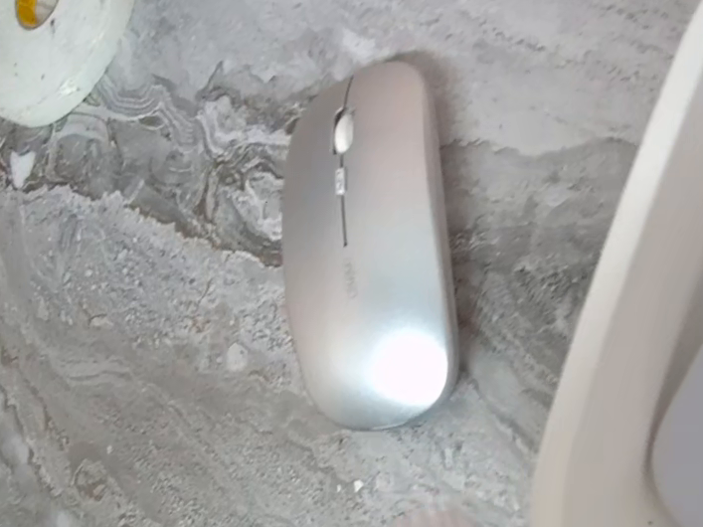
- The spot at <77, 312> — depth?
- around 320 mm
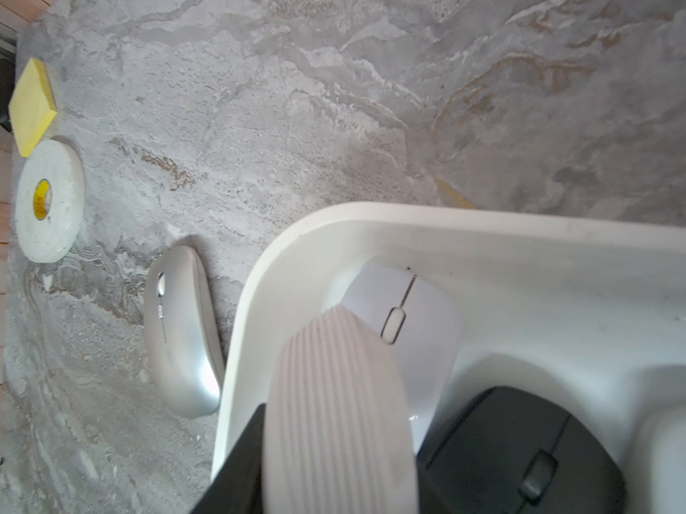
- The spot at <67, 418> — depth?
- around 268 mm
